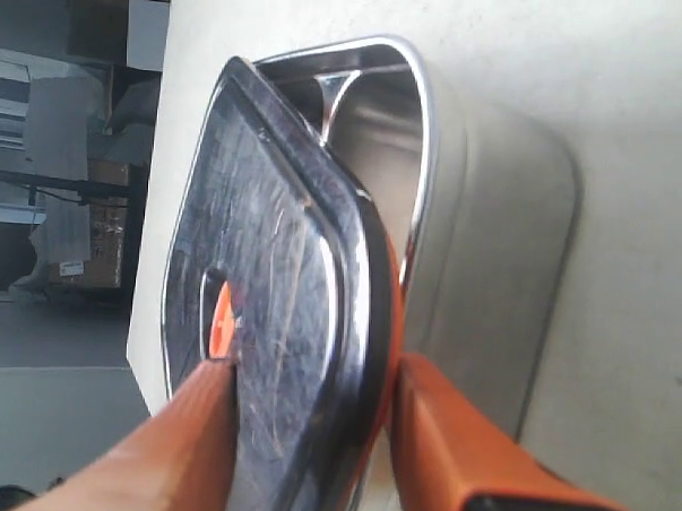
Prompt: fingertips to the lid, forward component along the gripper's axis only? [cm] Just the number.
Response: 1.9

